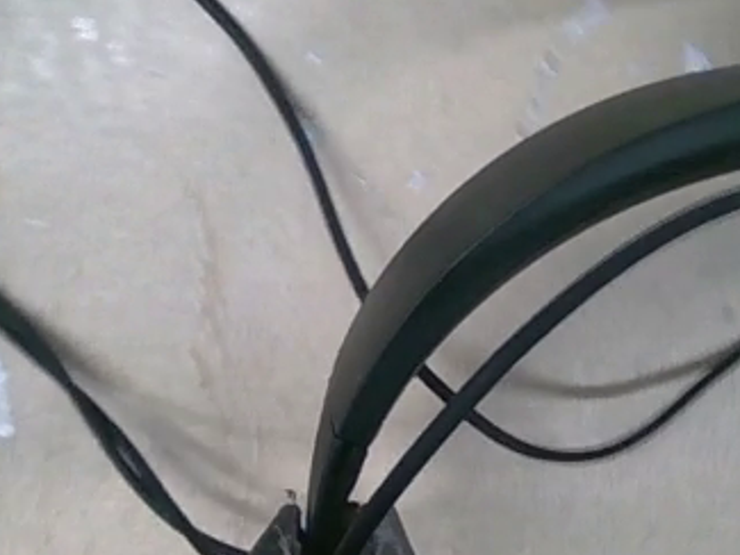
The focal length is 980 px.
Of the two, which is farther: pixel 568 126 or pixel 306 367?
pixel 306 367

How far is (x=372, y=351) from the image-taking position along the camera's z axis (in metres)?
0.12

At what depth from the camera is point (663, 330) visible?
0.605ft

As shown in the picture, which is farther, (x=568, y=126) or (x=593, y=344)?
(x=593, y=344)

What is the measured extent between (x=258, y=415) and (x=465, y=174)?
62mm

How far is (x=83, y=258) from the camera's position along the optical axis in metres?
0.19

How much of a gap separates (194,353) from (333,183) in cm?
4.4

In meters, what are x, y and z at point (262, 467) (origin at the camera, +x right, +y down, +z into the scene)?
(-0.022, 0.039, 0.197)

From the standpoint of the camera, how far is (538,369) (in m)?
0.19

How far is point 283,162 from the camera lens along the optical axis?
0.602 feet

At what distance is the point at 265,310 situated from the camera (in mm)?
190

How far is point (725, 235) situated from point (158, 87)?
0.352ft

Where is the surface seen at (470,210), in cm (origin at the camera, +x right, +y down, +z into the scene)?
(1.3, -0.8, 12.3)

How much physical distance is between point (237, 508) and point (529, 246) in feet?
0.35

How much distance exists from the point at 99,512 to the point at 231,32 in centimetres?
10.0

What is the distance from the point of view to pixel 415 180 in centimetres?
18.2

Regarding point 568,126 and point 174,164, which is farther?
point 174,164

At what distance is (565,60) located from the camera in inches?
6.92

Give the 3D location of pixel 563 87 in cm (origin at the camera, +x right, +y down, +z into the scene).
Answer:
(3.5, -3.4, 17.7)

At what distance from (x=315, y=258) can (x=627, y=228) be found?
5.8 centimetres

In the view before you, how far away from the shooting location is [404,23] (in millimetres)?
177
